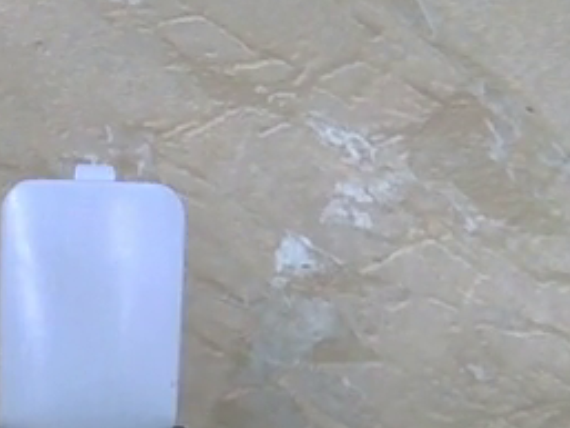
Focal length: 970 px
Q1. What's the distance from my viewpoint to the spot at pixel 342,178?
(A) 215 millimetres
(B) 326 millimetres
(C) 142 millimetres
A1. A

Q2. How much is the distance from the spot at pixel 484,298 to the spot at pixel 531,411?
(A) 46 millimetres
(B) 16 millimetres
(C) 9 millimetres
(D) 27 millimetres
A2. D

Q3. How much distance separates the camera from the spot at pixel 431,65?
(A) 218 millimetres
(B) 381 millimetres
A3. A

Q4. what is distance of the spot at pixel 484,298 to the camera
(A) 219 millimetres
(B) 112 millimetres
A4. A

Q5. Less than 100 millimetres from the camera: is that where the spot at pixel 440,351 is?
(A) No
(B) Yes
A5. A

